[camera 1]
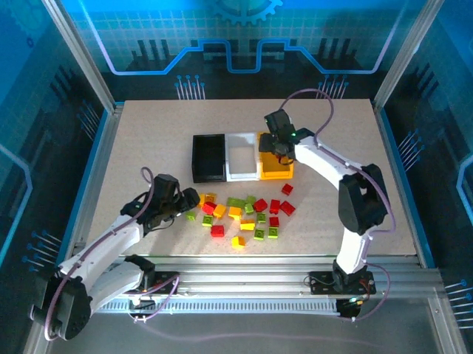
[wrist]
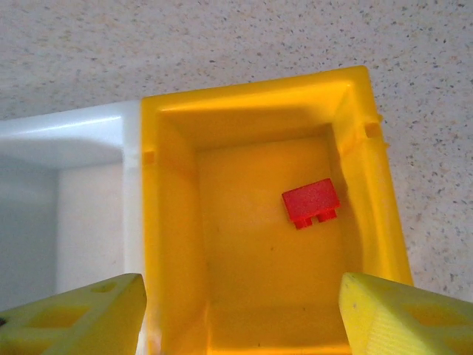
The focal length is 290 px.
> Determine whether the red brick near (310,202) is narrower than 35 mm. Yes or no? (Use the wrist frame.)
Yes.
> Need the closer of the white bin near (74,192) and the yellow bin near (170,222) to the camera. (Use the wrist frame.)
The yellow bin.
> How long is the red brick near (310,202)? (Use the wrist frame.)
31 mm.
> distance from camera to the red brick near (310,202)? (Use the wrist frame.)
177 mm.
